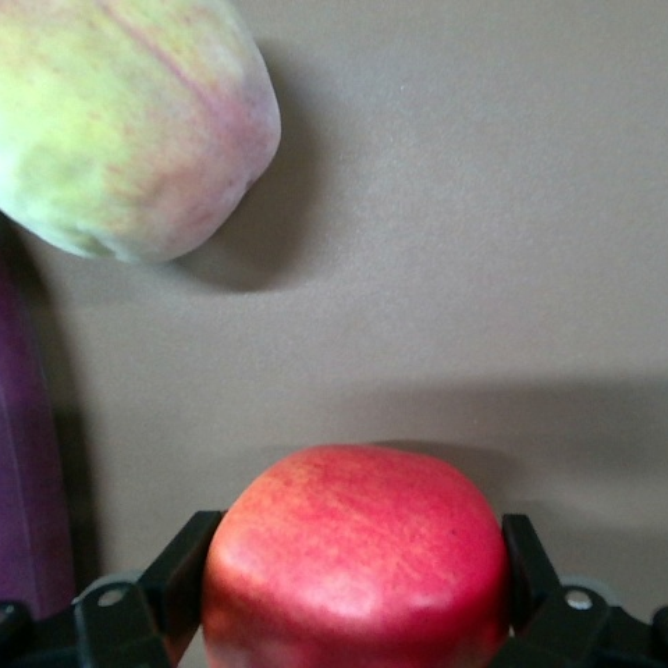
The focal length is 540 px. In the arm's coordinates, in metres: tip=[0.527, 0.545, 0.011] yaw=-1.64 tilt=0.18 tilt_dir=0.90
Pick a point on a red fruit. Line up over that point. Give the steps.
Red fruit: at (359, 557)
Spot straight below the gripper: (366, 532)
Offset right in the picture ≈ 0.009 m
Offset up in the picture ≈ 0.013 m, after correcting for the viewing angle (in raw pixels, the point is below the landing spot)
Picture right, in the arm's axes = (cos(yaw), sin(yaw)) = (cos(-1.64), sin(-1.64)) = (-0.069, -0.998)
Picture up, in the arm's axes = (-sin(yaw), cos(yaw)) = (0.998, -0.069)
Move = offset right × picture right + offset up × picture up = 0.009 × (-0.069, -0.998) + 0.013 × (0.998, -0.069) = (0.012, -0.010) m
New position = tip + move = (0.527, 0.545) + (0.012, -0.010) = (0.539, 0.535) m
Length of the move = √(0.012² + (-0.010)²) = 0.016 m
Lined up to begin with (within 0.02 m)? 0.016 < 0.02, so yes
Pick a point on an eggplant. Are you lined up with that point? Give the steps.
Eggplant: at (13, 553)
Spot straight below the gripper: (366, 532)
Offset right in the picture ≈ -0.107 m
Offset up in the picture ≈ -0.006 m
Picture right, in the arm's axes = (cos(yaw), sin(yaw)) = (cos(-1.64), sin(-1.64)) = (-0.069, -0.998)
Picture up, in the arm's axes = (-sin(yaw), cos(yaw)) = (0.998, -0.069)
Move = offset right × picture right + offset up × picture up = -0.107 × (-0.069, -0.998) + (-0.006) × (0.998, -0.069) = (0.001, 0.107) m
New position = tip + move = (0.527, 0.545) + (0.001, 0.107) = (0.528, 0.652) m
Length of the move = √(0.001² + 0.107²) = 0.107 m
Lined up (within 0.02 m)? 0.107 ≥ 0.02, so no
